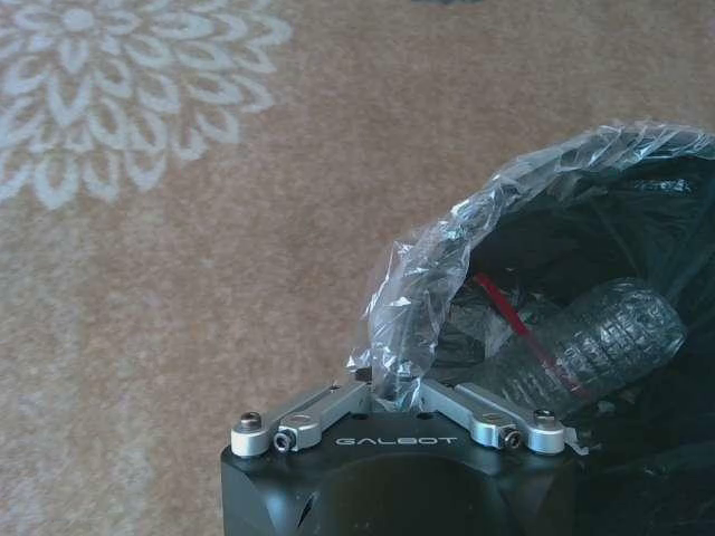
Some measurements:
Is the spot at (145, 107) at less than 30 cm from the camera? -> no
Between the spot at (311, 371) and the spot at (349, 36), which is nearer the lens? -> the spot at (311, 371)
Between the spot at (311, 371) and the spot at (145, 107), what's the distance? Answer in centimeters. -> approximately 32.3 cm
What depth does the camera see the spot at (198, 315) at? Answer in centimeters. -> approximately 41.0 cm
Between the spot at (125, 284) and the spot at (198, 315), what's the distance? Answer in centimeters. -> approximately 7.4 cm
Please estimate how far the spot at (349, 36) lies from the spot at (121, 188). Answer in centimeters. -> approximately 30.9 cm
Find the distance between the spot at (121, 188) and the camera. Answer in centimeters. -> approximately 43.1 cm
